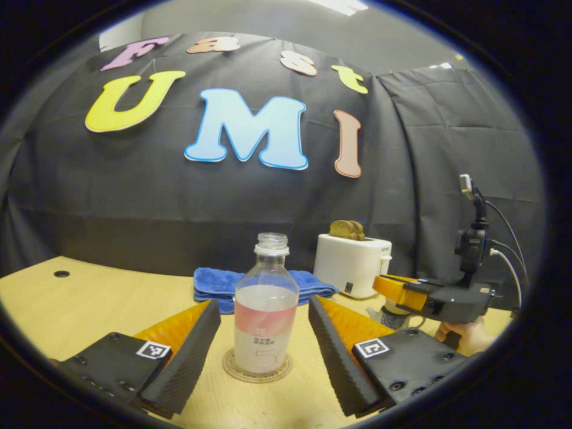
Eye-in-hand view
The distance between the camera and the point at column 261, row 231 comes out to 475 millimetres.
A straight line from the point at column 261, row 231 to the point at column 217, row 206 would be 132 millimetres long.
The distance between the lens and the point at column 151, row 179 is 381 millimetres.
Of the point at column 242, row 250 and the point at column 267, row 285, the one in front from the camera's view is the point at column 267, row 285.
Along the camera's viewing axis, the point at column 258, row 136 is 462 millimetres out.
